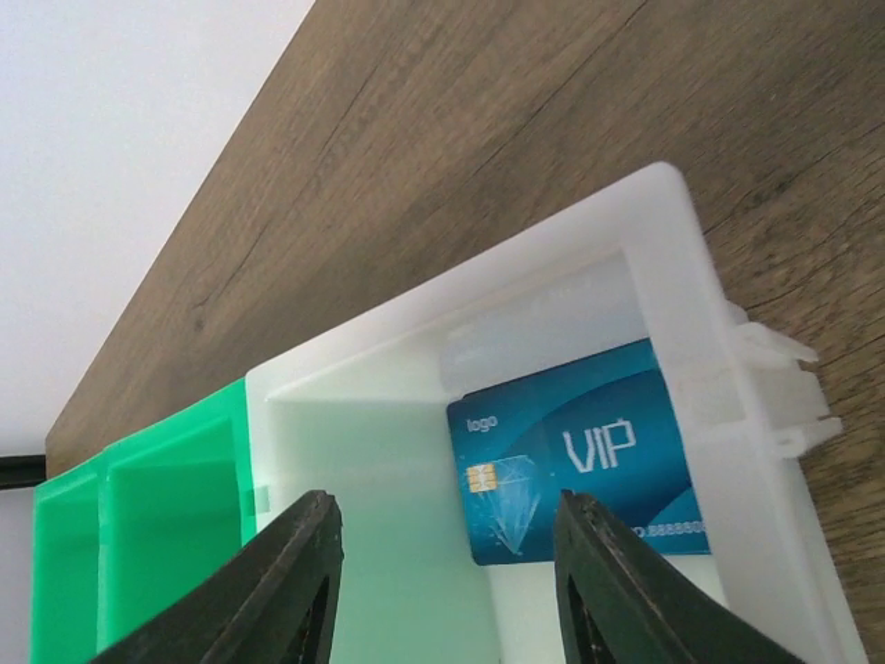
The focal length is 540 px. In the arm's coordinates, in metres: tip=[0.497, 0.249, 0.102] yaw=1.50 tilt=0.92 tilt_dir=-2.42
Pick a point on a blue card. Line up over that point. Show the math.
Blue card: at (585, 425)
Going straight down, the gripper lands at: (626, 489)
Gap right in the image ≈ -0.011 m
Gap up in the image ≈ 0.016 m
Image right, in the arm's axes = (cos(yaw), sin(yaw)) = (cos(1.50), sin(1.50)) = (0.071, 0.997)
Image up, in the arm's axes = (-sin(yaw), cos(yaw)) = (-0.997, 0.071)
Move = gap right × image right + gap up × image up = -0.011 × (0.071, 0.997) + 0.016 × (-0.997, 0.071) = (-0.017, -0.010) m
New position = tip + move = (0.497, 0.249) + (-0.017, -0.010) = (0.480, 0.239) m
Length of the move = √((-0.017)² + (-0.010)²) = 0.01972 m
Lined up before the move (within 0.02 m)? 0.01972 < 0.02, so yes
